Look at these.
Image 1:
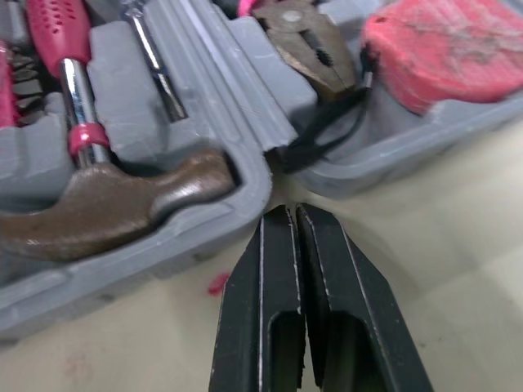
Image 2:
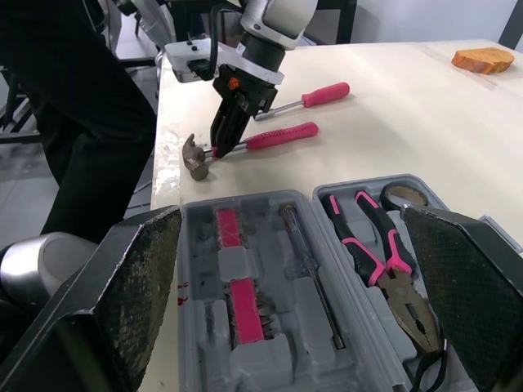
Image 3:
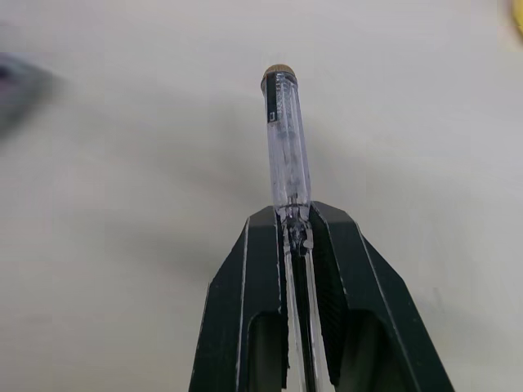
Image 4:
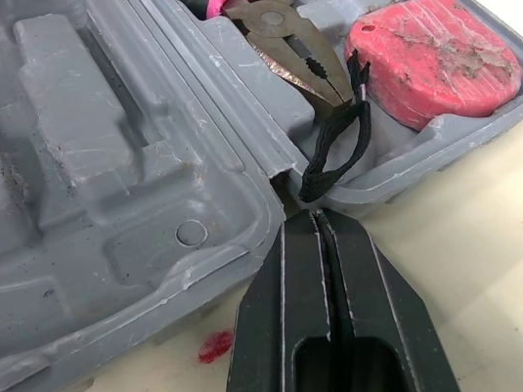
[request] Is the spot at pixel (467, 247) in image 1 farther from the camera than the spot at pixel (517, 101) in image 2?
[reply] no
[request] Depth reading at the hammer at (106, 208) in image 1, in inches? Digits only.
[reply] 3.4
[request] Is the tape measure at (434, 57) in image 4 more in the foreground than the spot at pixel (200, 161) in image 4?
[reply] no
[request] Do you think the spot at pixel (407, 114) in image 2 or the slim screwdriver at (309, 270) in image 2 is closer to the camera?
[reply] slim screwdriver at (309, 270) in image 2
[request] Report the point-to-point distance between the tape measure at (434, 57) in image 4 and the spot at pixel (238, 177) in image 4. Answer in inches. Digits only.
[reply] 3.3
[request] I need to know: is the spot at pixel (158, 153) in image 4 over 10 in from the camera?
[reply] no
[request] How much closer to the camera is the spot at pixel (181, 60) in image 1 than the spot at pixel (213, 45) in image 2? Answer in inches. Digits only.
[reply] 6.7
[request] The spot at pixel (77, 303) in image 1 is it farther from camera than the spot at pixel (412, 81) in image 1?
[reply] no
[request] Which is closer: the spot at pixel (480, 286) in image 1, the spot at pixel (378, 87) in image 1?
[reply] spot at pixel (480, 286) in image 1
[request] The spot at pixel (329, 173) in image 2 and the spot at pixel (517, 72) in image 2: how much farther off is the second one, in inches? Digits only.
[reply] 9.3
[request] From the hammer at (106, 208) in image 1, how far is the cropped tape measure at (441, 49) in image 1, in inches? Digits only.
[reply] 4.9
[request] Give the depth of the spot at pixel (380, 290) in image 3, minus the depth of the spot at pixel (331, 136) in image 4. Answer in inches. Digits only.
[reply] -1.9
